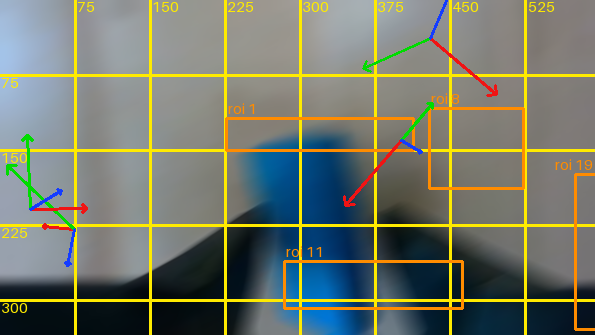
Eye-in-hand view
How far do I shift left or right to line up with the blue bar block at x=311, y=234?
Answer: 6 millimetres left, approximately.
